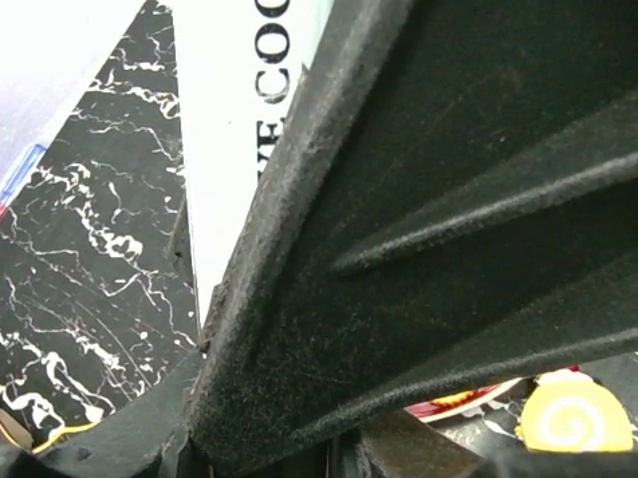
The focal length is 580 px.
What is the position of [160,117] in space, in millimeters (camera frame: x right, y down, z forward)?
(-168, -128, 610)

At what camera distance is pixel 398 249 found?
71 millimetres

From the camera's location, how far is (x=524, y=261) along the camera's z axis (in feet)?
0.255

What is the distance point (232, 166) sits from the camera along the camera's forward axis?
0.310ft

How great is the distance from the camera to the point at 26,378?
1.718 ft

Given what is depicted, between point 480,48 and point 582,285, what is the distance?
3.6 centimetres

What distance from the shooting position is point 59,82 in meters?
0.658

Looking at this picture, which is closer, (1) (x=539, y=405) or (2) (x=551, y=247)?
(2) (x=551, y=247)

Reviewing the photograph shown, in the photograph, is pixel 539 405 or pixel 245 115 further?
pixel 539 405

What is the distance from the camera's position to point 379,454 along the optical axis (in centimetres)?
7.4

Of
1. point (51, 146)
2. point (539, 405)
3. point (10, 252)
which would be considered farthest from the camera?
point (51, 146)

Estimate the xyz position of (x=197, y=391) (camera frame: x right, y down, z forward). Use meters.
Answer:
(-0.018, 0.022, 0.083)

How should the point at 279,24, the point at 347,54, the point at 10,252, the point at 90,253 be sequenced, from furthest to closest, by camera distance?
the point at 10,252 → the point at 90,253 → the point at 279,24 → the point at 347,54

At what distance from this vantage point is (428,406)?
1.303 ft

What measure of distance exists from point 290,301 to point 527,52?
0.039m

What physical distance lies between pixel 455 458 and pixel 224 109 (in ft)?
0.198

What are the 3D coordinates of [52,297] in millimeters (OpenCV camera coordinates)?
(-264, 58, 553)

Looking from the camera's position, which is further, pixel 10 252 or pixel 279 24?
pixel 10 252

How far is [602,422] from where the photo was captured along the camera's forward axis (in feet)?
1.111

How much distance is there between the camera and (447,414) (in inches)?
15.31

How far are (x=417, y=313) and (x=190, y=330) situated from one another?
0.436 m
